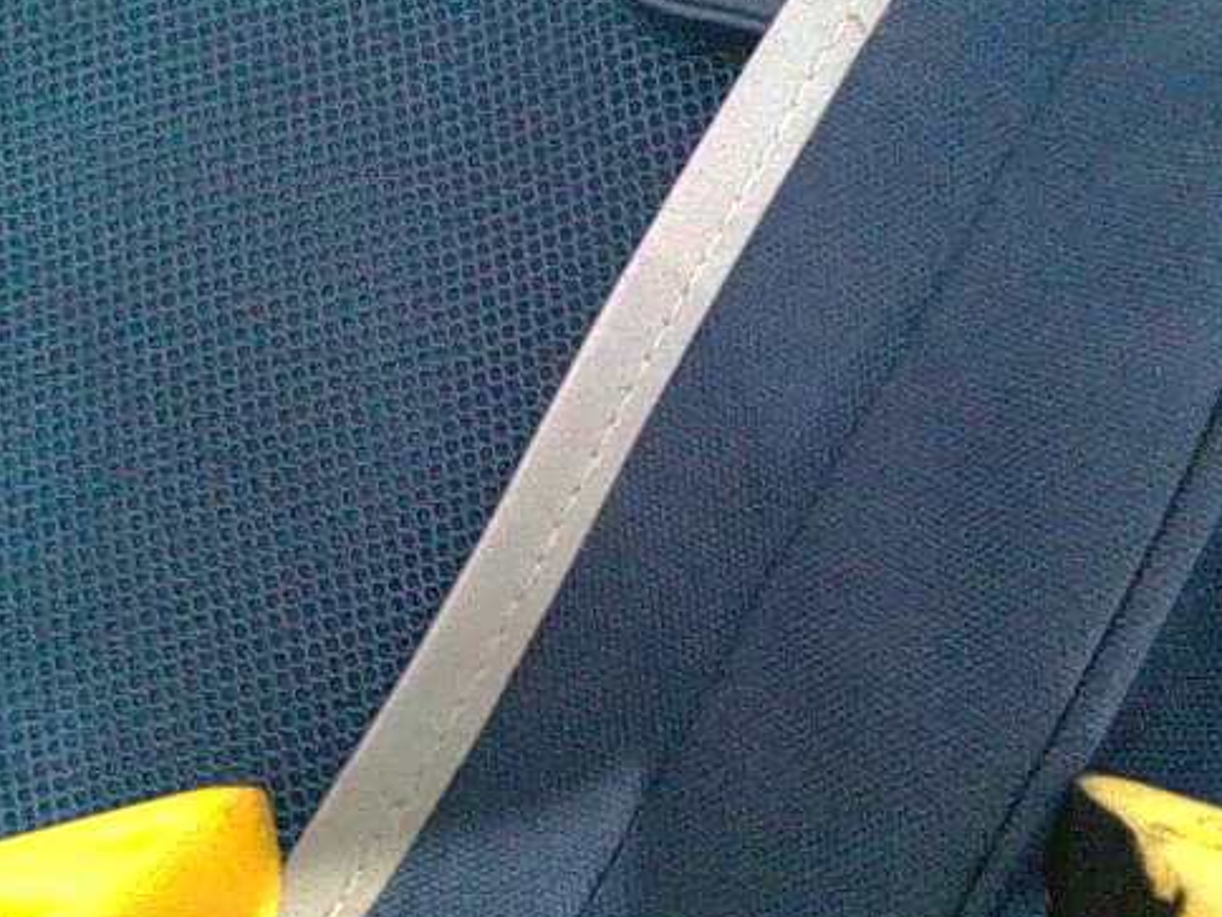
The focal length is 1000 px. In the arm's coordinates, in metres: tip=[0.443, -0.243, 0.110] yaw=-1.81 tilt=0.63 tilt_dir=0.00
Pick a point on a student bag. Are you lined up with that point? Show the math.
Student bag: pixel (847, 491)
Going straight down, the gripper lands at: (641, 837)
Offset right in the picture: about 0.021 m
Offset up in the picture: about 0.032 m
Picture right, in the arm's axes = (cos(yaw), sin(yaw)) = (cos(-1.81), sin(-1.81)) = (-0.237, -0.972)
Picture up, in the arm's axes = (-sin(yaw), cos(yaw)) = (0.972, -0.237)
Move = offset right * picture right + offset up * picture up = 0.021 * (-0.237, -0.972) + 0.032 * (0.972, -0.237) = (0.026, -0.028) m
New position = tip + move = (0.443, -0.243) + (0.026, -0.028) = (0.469, -0.271) m
Length of the move = sqrt(0.026^2 + (-0.028)^2) = 0.038 m
Lined up (within 0.02 m)? 0.038 >= 0.02, so no
